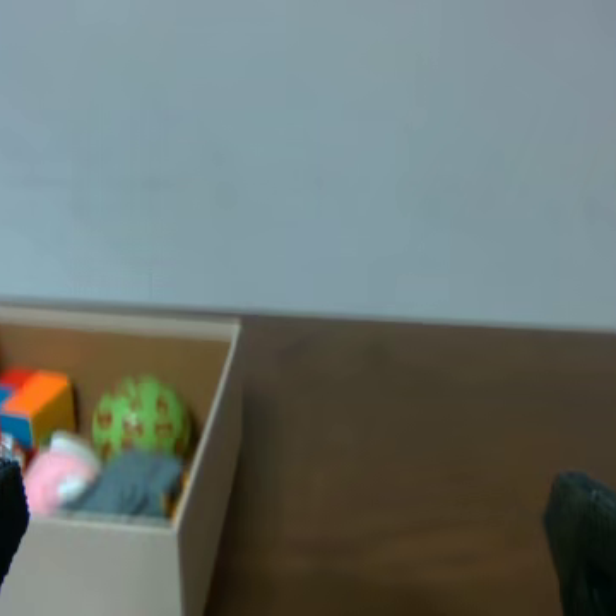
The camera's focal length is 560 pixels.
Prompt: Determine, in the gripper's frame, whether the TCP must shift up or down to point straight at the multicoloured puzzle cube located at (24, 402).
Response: down

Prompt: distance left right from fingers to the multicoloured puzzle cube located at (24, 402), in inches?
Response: left 6.7 inches

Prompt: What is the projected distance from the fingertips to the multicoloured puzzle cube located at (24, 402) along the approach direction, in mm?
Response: about 230 millimeters

